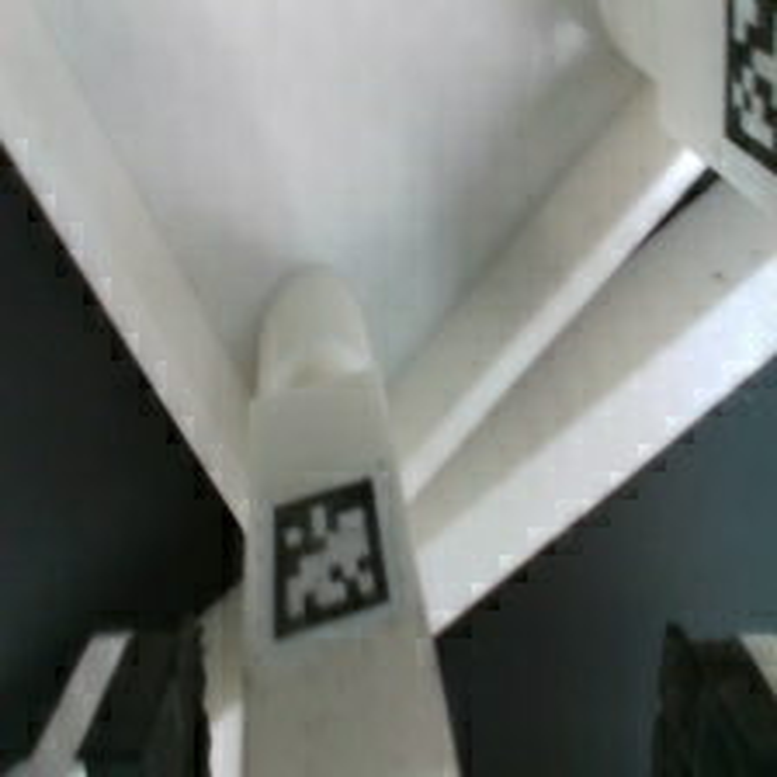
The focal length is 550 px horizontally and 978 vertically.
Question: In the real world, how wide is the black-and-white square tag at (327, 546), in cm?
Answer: about 2.0 cm

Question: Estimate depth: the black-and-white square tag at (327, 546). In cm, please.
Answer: about 10.2 cm

